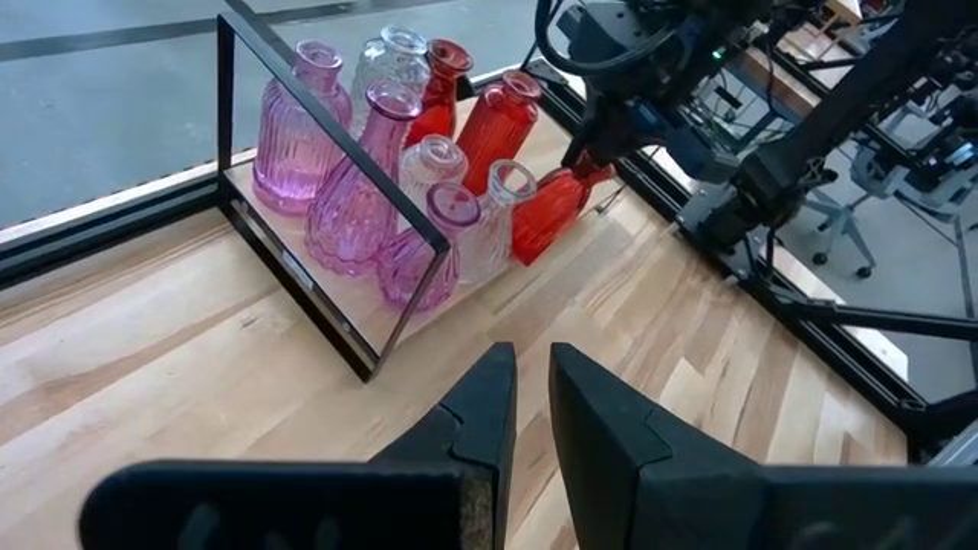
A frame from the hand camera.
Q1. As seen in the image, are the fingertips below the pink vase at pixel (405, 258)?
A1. Yes.

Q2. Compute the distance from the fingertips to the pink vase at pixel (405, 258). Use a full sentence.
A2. The distance from the fingertips to the pink vase at pixel (405, 258) is 24.3 centimetres.

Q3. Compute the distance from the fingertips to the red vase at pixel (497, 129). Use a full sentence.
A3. The distance from the fingertips to the red vase at pixel (497, 129) is 33.2 centimetres.

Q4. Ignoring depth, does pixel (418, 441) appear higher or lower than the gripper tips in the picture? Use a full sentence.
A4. Pixel (418, 441) is lower in the picture.

